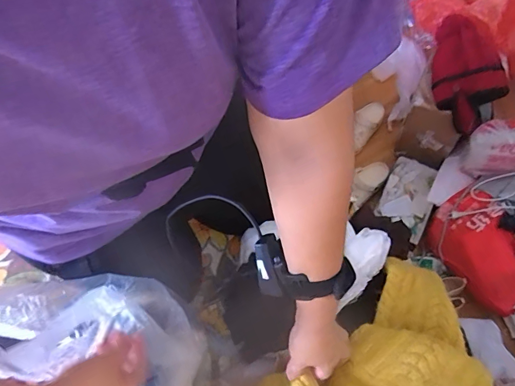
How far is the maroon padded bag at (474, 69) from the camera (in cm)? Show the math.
Edge pixels: (446, 16), (482, 122)
True span ≈ 33.5 cm
Span in the image = sqrt((482 - 446)^2 + (122 - 16)^2) = 112 px
Focal length ≈ 400 px
Distance = focal length * true span / span in the image = 400 * 33.5 / 112 = 119.6 cm
